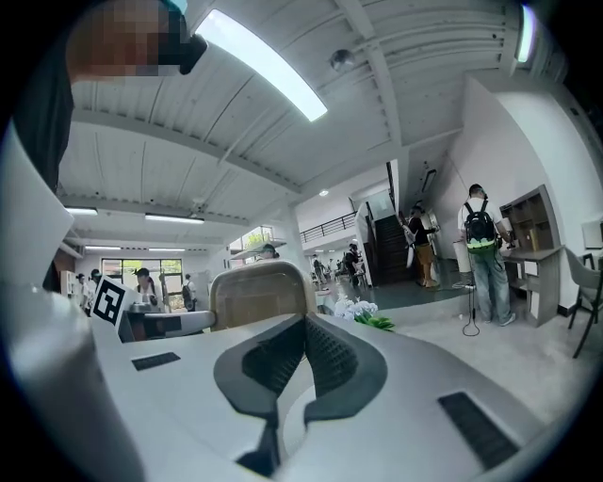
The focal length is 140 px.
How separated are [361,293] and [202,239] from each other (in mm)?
5252

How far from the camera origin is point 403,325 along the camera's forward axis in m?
1.718

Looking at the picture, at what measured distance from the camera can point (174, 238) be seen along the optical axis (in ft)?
12.034

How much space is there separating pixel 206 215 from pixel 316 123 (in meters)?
3.110

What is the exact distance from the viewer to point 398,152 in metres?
1.922

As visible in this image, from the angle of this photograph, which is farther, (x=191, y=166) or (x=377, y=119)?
(x=191, y=166)

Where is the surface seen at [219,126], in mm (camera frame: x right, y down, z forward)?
(-1032, -1414, 1299)

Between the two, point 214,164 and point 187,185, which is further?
point 187,185

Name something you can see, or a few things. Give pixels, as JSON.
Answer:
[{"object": "container", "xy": [256, 294]}]

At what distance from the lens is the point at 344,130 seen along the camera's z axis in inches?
67.49

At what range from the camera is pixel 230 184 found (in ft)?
7.895

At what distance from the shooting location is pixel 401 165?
2229 millimetres

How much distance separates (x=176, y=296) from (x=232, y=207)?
4978 millimetres

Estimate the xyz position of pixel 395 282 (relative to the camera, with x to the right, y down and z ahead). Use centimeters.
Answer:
(259.8, 114.1, 361.3)

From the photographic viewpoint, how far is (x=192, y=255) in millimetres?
4801

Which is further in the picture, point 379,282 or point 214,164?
point 379,282

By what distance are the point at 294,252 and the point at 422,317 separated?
2.519 m

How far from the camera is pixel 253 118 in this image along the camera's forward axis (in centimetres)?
132.9
